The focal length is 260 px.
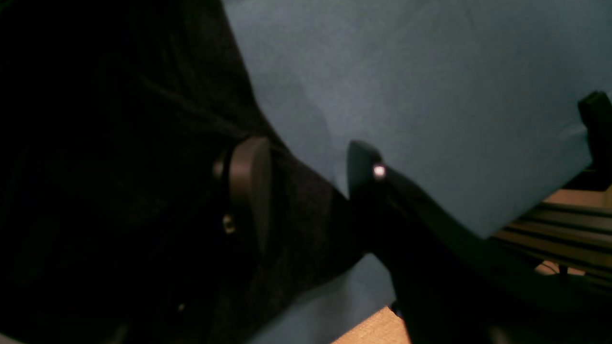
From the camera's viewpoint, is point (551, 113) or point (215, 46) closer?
point (215, 46)

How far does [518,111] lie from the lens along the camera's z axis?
0.155 m

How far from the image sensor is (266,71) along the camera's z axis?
12.6 centimetres

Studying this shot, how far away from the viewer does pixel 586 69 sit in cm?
16.4

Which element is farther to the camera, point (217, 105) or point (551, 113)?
point (551, 113)

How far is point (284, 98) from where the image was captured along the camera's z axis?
13.0 cm

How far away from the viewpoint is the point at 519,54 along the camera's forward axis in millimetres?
153

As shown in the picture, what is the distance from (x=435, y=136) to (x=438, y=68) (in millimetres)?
36

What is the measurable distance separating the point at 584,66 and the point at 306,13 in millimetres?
181

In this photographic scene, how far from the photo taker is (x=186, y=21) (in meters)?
0.108

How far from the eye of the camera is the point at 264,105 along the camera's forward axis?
0.128 m

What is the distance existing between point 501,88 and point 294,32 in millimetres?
123

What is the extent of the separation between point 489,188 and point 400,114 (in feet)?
0.236

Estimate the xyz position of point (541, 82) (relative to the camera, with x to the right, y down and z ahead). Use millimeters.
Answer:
(142, -54, 157)

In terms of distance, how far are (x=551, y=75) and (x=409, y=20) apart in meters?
0.101

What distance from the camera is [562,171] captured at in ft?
0.536

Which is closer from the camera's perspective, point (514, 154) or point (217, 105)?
point (217, 105)

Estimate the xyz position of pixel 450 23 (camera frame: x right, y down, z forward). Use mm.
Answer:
(79, -81, 142)

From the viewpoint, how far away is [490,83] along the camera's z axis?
150 mm

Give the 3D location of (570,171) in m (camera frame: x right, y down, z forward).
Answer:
(0.168, 0.000, 0.164)

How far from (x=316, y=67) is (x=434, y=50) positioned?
0.066 m
